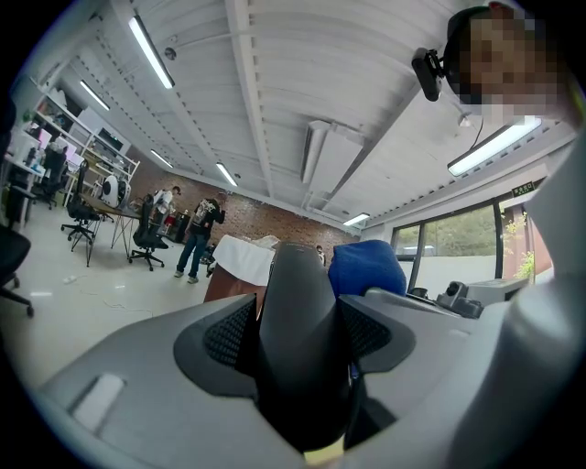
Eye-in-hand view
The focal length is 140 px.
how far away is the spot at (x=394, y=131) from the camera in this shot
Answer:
1.20 m
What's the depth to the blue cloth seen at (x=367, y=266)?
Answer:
0.12 m
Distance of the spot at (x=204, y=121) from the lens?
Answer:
2.00 m
